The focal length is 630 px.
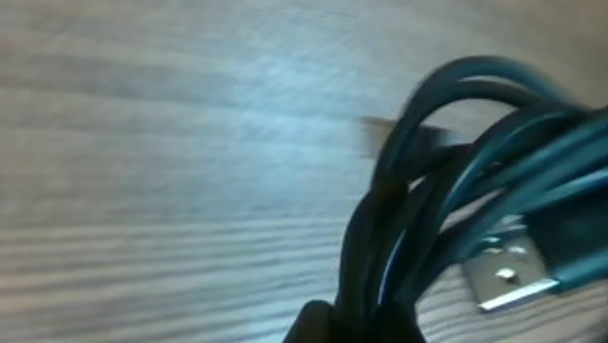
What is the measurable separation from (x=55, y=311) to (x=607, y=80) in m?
0.42

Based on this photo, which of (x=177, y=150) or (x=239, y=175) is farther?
(x=239, y=175)

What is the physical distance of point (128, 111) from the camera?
23.6cm

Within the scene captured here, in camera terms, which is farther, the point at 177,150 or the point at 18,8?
the point at 177,150

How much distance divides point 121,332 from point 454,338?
0.23 metres

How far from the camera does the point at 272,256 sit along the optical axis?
0.961ft

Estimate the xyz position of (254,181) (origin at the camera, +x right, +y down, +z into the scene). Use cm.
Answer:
(-2.1, 0.4, 27.9)

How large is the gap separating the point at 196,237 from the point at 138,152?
0.04 metres

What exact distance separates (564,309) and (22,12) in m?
0.45

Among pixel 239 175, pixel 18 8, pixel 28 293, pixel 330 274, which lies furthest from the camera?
pixel 330 274

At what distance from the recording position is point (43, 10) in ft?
0.69

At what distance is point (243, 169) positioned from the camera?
0.898 ft

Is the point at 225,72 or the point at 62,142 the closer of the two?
the point at 62,142

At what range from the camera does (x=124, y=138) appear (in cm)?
23.8

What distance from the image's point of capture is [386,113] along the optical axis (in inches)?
12.67

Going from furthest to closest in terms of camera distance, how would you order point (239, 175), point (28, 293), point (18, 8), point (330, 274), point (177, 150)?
point (330, 274) > point (239, 175) > point (177, 150) > point (28, 293) > point (18, 8)

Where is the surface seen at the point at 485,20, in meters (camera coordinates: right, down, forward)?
(0.108, -0.090, 0.360)

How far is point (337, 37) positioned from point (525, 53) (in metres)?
0.17

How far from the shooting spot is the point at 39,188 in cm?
22.3

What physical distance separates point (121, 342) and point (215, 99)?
0.328ft

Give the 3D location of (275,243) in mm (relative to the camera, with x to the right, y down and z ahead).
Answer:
(-12, 32, 293)

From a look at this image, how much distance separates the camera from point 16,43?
207mm

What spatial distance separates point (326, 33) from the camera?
0.29 meters
